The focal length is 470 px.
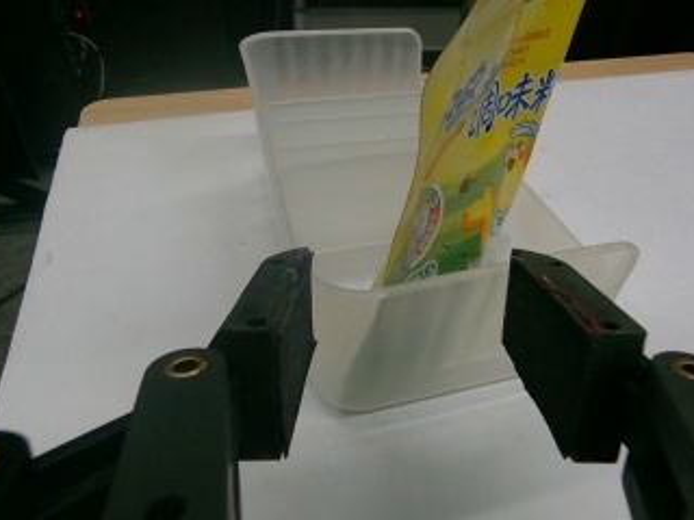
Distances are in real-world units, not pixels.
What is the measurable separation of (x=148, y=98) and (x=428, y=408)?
1.393 feet

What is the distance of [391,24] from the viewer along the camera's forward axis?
1654 mm

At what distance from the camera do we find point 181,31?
154.1cm

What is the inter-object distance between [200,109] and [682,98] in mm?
497

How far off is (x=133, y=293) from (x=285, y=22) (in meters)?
1.597

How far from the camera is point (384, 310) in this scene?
150 millimetres

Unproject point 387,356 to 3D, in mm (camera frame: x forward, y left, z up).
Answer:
(172, -15, -35)

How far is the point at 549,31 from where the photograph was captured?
0.174m

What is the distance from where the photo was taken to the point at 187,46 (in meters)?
1.569

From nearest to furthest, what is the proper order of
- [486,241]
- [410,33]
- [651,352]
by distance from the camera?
[486,241]
[651,352]
[410,33]

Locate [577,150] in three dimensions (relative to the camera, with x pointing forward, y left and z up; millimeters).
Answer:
(391, -196, 93)

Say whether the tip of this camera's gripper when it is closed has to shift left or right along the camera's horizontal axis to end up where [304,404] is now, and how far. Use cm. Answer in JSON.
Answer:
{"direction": "left", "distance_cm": 3.3}

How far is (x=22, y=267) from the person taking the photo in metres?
1.176

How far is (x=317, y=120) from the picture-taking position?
0.925 feet

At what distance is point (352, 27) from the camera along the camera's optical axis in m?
1.629

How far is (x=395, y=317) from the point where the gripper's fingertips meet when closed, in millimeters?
43

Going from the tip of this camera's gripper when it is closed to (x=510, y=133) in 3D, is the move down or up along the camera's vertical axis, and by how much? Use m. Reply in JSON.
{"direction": "up", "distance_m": 0.062}

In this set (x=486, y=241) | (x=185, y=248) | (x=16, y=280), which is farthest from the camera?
(x=16, y=280)

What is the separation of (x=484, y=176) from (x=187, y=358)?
0.505 ft

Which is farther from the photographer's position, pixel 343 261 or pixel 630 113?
pixel 630 113

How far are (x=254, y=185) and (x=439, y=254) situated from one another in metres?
0.185

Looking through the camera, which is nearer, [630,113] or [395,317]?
[395,317]

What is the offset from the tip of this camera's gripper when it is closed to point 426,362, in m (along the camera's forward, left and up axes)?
(0.072, -0.017, -0.033)

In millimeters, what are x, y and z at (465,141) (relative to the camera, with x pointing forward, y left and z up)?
(176, -45, 44)

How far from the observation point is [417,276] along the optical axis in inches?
7.69

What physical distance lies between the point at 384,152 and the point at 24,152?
4.478 ft

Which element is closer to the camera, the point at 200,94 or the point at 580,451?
the point at 580,451
